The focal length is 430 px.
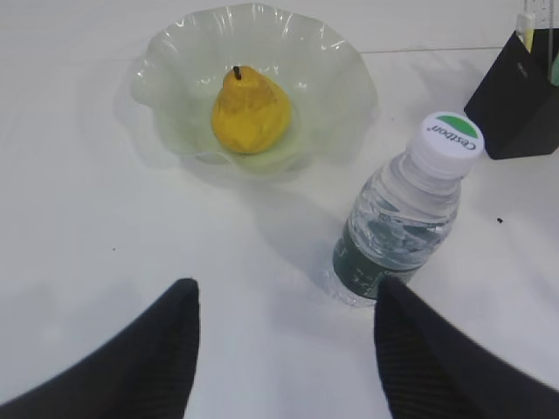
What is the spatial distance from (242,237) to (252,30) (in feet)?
0.73

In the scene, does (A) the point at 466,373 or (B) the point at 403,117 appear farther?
(B) the point at 403,117

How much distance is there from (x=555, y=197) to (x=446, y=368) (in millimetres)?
420

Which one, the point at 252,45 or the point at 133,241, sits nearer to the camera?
the point at 133,241

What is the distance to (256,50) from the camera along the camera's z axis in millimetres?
453

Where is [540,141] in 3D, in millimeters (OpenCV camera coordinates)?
(253, -52, 422)

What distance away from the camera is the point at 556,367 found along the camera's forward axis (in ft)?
1.08

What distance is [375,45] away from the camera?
520 millimetres

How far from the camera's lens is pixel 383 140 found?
1.439ft

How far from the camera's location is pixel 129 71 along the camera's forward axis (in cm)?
45.8

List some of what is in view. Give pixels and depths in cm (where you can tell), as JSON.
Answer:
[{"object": "ruffled glass plate", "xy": [341, 79]}, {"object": "yellow pear", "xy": [251, 112], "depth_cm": 36.1}, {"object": "water bottle", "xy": [402, 214]}]

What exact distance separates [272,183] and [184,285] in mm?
288

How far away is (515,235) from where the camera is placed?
1.286 ft

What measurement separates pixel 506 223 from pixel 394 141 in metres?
0.13

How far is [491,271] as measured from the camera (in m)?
0.37

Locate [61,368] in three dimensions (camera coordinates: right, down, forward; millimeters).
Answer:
(-149, 119, 297)

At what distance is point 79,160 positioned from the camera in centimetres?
39.1

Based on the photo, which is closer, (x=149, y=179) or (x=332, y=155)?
(x=149, y=179)
